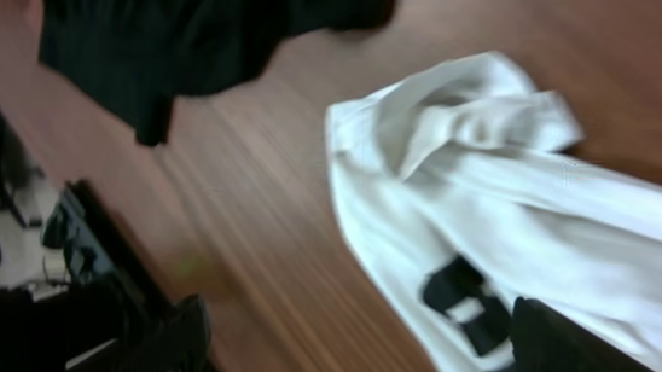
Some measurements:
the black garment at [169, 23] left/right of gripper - left
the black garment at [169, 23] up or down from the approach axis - up
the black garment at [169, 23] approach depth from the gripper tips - 28 centimetres
